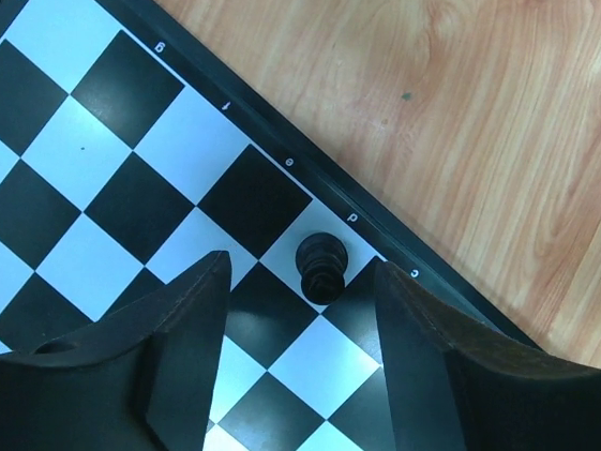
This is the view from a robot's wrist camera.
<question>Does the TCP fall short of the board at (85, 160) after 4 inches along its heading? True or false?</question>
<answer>false</answer>
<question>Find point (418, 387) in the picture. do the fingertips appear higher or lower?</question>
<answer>higher</answer>
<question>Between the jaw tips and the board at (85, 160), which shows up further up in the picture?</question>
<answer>the board at (85, 160)</answer>
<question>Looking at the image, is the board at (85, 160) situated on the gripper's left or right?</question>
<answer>left</answer>
